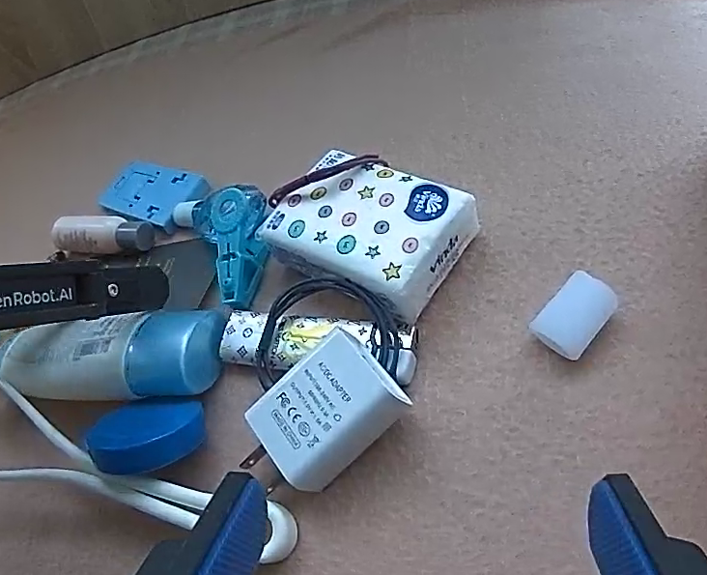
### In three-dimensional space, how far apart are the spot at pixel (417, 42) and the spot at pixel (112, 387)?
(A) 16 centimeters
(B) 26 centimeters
B

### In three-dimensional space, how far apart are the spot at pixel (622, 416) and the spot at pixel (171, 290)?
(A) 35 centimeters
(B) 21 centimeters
B

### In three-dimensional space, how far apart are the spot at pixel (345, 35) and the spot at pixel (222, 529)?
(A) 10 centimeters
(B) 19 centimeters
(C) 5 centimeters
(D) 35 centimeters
D

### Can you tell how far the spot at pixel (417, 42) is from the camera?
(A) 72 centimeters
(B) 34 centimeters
B

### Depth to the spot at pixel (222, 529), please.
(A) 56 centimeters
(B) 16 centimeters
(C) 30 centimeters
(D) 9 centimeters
D

